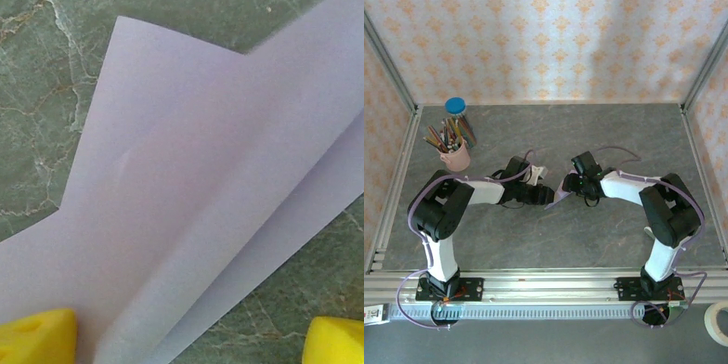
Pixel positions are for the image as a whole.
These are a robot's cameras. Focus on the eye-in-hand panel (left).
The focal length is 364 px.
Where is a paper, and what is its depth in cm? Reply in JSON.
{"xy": [212, 193], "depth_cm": 9.0}
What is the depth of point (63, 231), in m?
0.11
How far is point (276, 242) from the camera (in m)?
0.09
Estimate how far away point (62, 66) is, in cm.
10.7
